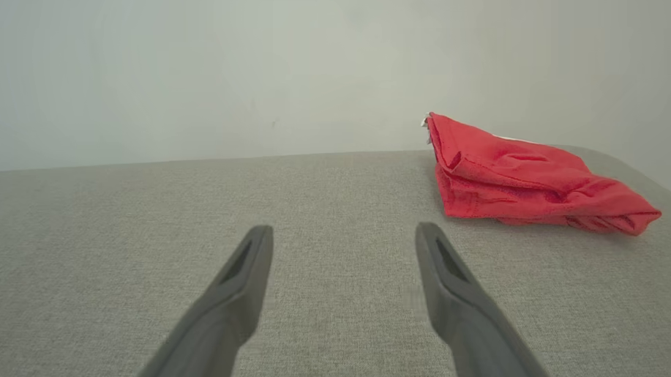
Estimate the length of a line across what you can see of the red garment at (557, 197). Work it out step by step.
Physical size ~ 16.2 cm
Endpoints: (438, 163), (648, 223)
Apparent size = sqrt((648 - 438)**2 + (223 - 163)**2) = 218 px
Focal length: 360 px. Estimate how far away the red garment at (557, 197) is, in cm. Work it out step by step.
Distance from the camera = focal length * physical size / apparent size = 360 * 16.2 / 218 = 26.8 cm
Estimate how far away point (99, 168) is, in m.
0.433
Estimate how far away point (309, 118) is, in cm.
60.1
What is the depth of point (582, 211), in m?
0.266
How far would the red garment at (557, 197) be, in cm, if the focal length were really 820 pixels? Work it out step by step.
Distance from the camera = focal length * physical size / apparent size = 820 * 16.2 / 218 = 60.9 cm
